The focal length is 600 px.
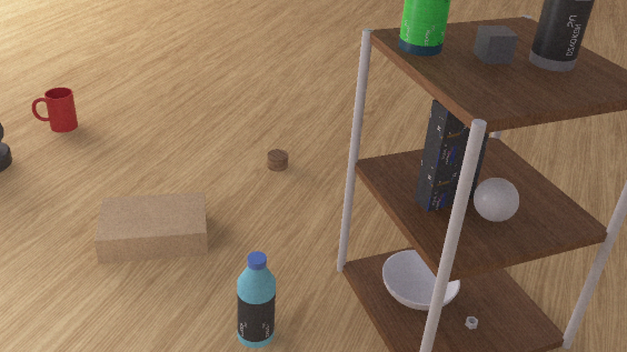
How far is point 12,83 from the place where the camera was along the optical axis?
5.690ft

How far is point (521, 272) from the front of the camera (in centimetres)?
121.1

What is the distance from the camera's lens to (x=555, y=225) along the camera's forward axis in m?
0.925

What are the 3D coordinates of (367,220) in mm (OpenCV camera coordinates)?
(118, 96, 1316)

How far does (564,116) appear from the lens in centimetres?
73.3

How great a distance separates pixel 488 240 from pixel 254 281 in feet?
1.186

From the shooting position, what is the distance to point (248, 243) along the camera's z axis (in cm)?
123.1

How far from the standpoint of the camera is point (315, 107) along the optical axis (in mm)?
1730

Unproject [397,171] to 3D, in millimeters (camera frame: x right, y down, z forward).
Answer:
(143, -8, 1021)

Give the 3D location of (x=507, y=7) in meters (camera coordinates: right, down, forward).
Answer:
(0.855, -0.744, 2.604)

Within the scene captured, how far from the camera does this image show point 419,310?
42.87 inches

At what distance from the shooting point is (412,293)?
1116 millimetres

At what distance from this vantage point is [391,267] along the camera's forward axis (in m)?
1.139

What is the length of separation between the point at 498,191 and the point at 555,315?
1.230 feet

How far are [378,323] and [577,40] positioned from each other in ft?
1.850
